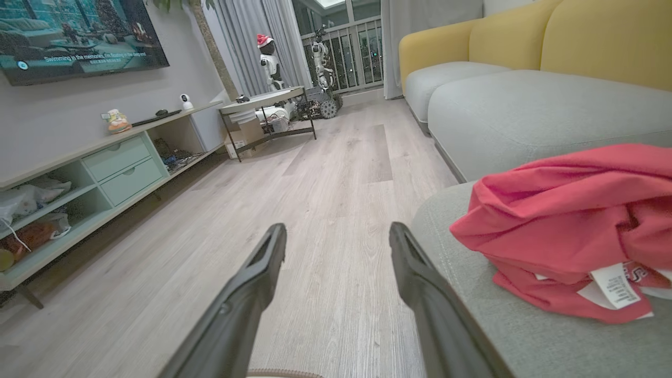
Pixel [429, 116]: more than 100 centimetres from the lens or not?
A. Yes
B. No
A.
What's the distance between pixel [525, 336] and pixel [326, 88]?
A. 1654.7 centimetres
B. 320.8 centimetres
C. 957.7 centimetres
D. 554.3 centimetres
B.
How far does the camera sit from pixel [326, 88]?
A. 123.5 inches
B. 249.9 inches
A.
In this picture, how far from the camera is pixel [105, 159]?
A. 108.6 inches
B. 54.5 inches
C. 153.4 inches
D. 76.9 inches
B.
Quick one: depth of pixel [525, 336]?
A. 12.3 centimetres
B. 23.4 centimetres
B.
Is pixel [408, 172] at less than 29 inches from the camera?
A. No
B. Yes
A.
